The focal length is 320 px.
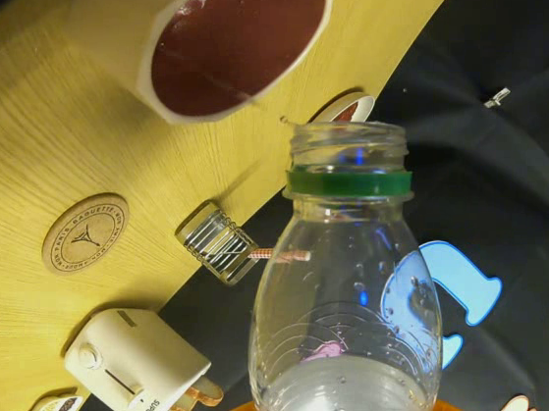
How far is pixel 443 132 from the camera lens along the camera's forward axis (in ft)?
2.79

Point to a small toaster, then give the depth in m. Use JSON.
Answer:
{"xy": [137, 367], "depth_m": 0.298}

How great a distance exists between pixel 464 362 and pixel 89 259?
84.3 cm

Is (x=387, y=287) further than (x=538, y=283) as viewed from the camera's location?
No

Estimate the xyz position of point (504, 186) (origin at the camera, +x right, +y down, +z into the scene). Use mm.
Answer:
(696, -101, 818)

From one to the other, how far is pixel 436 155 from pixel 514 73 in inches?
15.87

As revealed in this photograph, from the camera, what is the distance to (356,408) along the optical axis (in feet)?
0.23

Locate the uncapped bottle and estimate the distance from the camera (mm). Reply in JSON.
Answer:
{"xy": [345, 311], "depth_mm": 75}

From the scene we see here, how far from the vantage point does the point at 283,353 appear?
0.08 m

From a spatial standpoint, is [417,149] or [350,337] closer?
[350,337]

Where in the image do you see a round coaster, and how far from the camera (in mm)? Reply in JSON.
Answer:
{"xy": [84, 233], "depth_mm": 251}

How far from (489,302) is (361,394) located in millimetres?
849

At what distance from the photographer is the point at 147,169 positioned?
289 mm

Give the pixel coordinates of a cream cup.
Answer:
(200,31)

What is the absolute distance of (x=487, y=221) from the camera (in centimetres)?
76.9

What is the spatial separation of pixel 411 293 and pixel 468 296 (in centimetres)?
79.6

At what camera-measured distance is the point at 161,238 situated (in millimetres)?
395

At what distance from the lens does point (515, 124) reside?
812 millimetres

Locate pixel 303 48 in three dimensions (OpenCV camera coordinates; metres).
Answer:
(0.010, -0.104, 0.163)

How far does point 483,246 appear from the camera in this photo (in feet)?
2.42

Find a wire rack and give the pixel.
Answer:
(216, 242)
